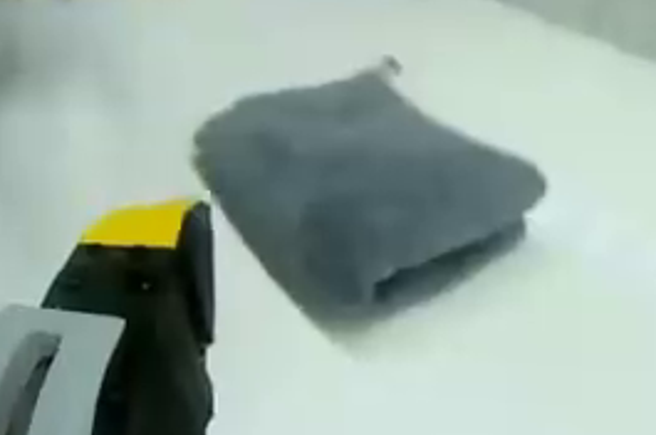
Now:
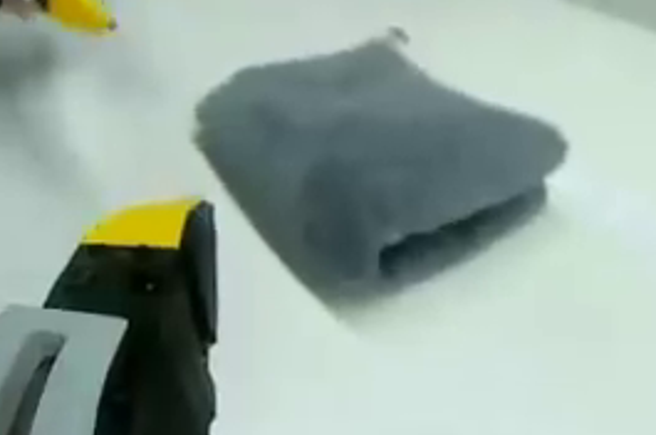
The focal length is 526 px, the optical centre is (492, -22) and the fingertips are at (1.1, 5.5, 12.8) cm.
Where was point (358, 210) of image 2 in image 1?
[354, 240]
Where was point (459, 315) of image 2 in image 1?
[448, 341]
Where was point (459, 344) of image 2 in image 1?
[446, 367]
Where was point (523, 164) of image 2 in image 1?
[505, 200]
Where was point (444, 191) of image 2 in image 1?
[434, 224]
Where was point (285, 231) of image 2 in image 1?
[285, 258]
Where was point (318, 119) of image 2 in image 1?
[317, 149]
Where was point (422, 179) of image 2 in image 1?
[414, 211]
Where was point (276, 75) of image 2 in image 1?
[275, 103]
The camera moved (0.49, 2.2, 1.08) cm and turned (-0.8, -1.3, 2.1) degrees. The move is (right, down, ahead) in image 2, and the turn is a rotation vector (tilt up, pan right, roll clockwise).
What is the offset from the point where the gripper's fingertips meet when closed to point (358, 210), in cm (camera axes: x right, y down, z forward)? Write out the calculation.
In image 1: (354, 240)
Lens distortion: too large to triangulate
Estimated depth ≈ 21.8 cm
Right of the camera ≈ -6.1 cm
Down from the camera ≈ 10.7 cm
Offset = (right, down, depth) − fingertips = (-6.1, 10.7, 21.8) − (1.1, 5.5, 12.8) = (-7.2, 5.2, 9.0) cm
Between the fingers? no
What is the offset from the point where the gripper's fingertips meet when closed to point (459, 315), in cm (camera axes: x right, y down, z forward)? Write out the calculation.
In image 1: (448, 341)
Lens distortion: too large to triangulate
Estimated depth ≈ 21.4 cm
Right of the camera ≈ -1.6 cm
Down from the camera ≈ 16.2 cm
Offset = (right, down, depth) − fingertips = (-1.6, 16.2, 21.4) − (1.1, 5.5, 12.8) = (-2.7, 10.7, 8.6) cm
Between the fingers? no
